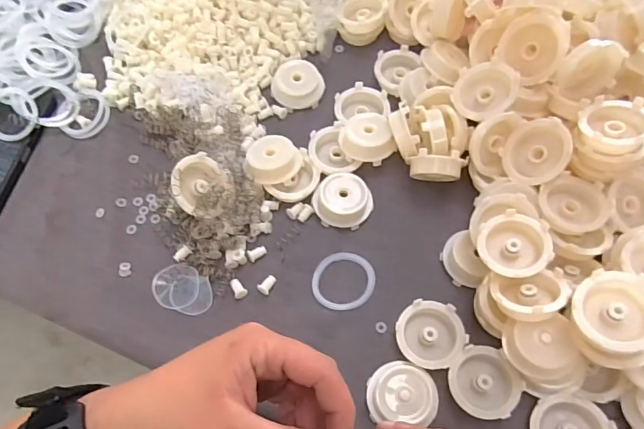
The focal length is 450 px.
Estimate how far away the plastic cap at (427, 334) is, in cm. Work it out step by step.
Edges: (395, 335), (467, 336)
Physical size: about 5.9 cm
Size in the image = sqrt((467 - 395)^2 + (336 - 335)^2) = 72 px
Depth = focal length * physical size / size in the image = 450 * 5.9 / 72 = 36.9 cm
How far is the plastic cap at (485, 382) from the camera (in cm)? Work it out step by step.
Edges: (448, 383), (523, 383)
Physical size: about 5.9 cm
Size in the image = 523 - 448 = 75 px
Depth = focal length * physical size / size in the image = 450 * 5.9 / 75 = 35.4 cm
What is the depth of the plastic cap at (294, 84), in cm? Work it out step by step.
Edges: (270, 84), (325, 84)
Physical size: about 5.6 cm
Size in the image = 325 - 270 = 55 px
Depth = focal length * physical size / size in the image = 450 * 5.6 / 55 = 45.8 cm
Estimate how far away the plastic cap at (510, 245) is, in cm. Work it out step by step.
Edges: (475, 244), (553, 245)
Physical size: about 6.1 cm
Size in the image = sqrt((553 - 475)^2 + (245 - 244)^2) = 78 px
Depth = focal length * physical size / size in the image = 450 * 6.1 / 78 = 35.2 cm
